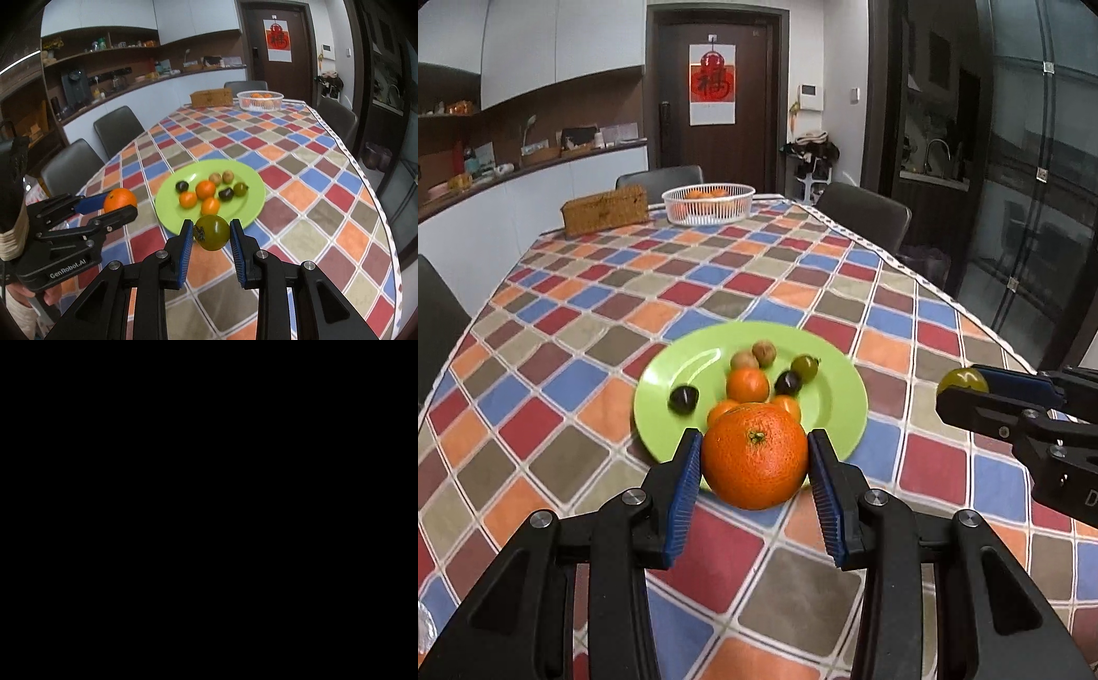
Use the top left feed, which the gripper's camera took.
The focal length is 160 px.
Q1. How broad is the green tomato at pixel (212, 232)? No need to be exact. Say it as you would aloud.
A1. one inch

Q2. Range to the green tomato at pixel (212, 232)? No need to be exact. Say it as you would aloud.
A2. four inches

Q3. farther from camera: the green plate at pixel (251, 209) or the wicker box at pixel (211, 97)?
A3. the wicker box

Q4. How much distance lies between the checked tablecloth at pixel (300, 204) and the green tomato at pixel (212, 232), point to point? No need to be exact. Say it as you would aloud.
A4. nine inches

